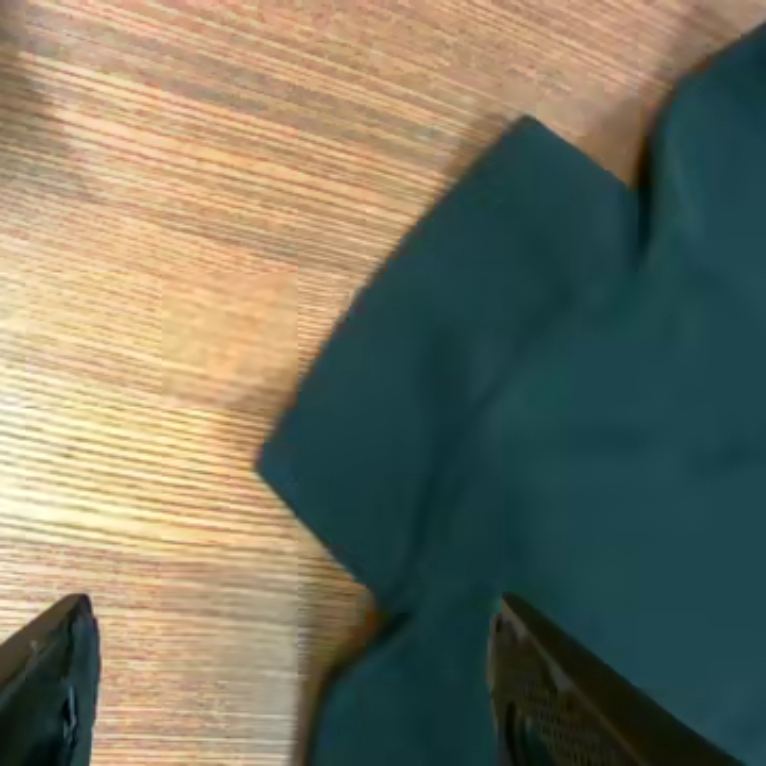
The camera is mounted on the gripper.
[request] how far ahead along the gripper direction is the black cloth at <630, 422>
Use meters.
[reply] 0.167 meters
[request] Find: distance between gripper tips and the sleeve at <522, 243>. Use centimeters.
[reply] 20.1 centimeters
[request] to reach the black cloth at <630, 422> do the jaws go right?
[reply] yes
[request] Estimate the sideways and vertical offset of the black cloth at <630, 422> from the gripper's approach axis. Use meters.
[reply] 0.131 meters right; 0.061 meters down
